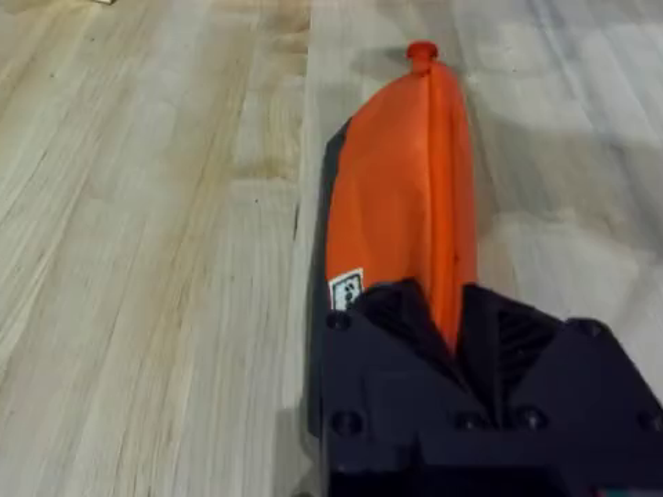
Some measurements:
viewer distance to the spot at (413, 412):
122 millimetres
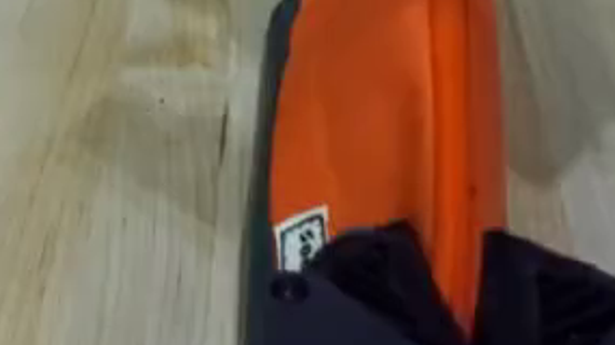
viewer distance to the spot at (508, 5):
390 millimetres
